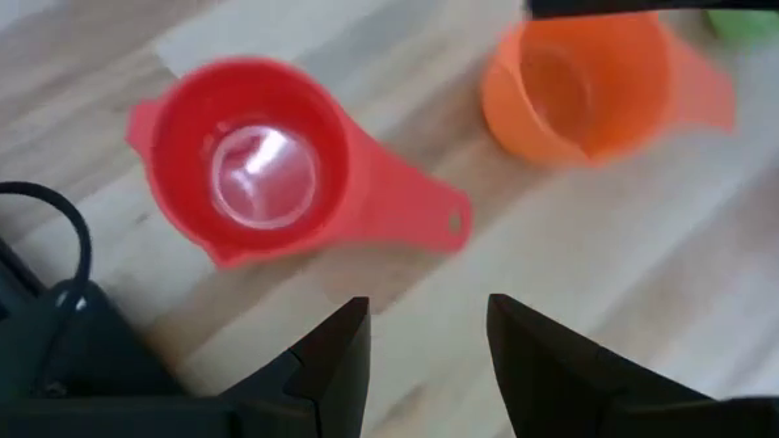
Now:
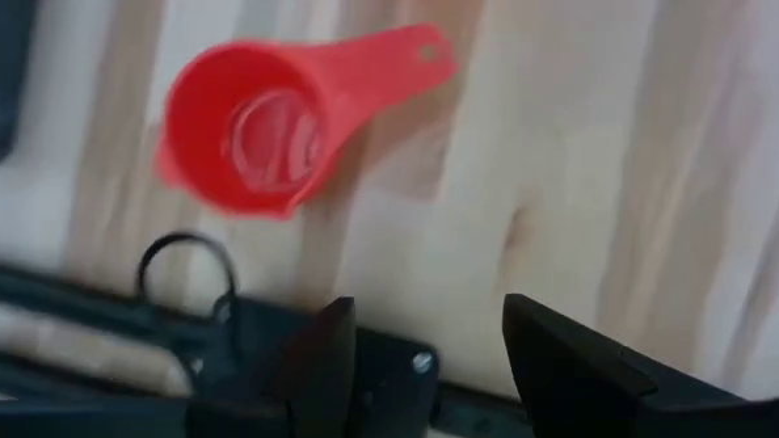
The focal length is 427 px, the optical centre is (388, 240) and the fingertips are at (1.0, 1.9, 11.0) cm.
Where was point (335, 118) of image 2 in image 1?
[342, 217]
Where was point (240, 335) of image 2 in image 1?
[67, 331]
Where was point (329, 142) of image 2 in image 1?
[322, 231]
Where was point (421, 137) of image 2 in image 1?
[388, 270]
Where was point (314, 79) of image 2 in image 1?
[350, 165]
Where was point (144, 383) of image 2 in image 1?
out of view
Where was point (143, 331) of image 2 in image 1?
out of view
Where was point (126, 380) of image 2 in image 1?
out of view
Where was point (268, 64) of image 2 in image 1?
[319, 116]
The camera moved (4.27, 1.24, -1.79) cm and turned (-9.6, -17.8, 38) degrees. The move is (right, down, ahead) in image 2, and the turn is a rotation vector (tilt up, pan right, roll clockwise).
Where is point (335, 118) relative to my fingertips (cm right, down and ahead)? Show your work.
In image 1: (342, 217)
Lens distortion: small
With the camera's turn undone = (342, 217) rotated by (9.6, 17.8, -38) degrees = (439, 139)
Parallax in x = 439 - 335 = 104 px
Pixels from centre = 439 - 388 = 51 px
Depth = (focal length * move right - pixels from centre * move ahead) / parallax = (427 * 4.27 - 51 * (-1.79)) / 104 = (1823.29 - (-91.29)) / 104 = 1914.58 / 104 = 18.4 cm
Right of the camera = (x - centre x) * depth / focal length = (335 - 388) * 18.4 / 427 = -2.3 cm
Down from the camera = (y - centre y) * depth / focal length = (118 - 240) * 18.4 / 427 = -5.3 cm
Offset = (right, down, depth) - fingertips = (-2.3, -5.3, 18.4) - (1.0, 1.9, 11.0) = (-3.3, -7.2, 7.4) cm
Between the fingers? no
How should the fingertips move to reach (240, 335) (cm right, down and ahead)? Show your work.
In image 1: (67, 331)
Lens distortion: small
With the camera's turn undone = (67, 331) rotated by (9.6, 17.8, -38) degrees = (318, 364)
Parallax in x = 318 - 240 = 78 px
Pixels from centre = 318 - 388 = -70 px
Depth = (focal length * move right - pixels from centre * move ahead) / parallax = (427 * 4.27 - (-70) * (-1.79)) / 78 = (1823.29 - 125.3) / 78 = 1697.99 / 78 = 21.8 cm
Right of the camera = (x - centre x) * depth / focal length = (240 - 388) * 21.8 / 427 = -7.6 cm
Down from the camera = (y - centre y) * depth / focal length = (335 - 240) * 21.8 / 427 = 4.9 cm
Offset = (right, down, depth) - fingertips = (-7.6, 4.9, 21.8) - (1.0, 1.9, 11.0) = (-8.6, 3.0, 10.8) cm
Between the fingers? no
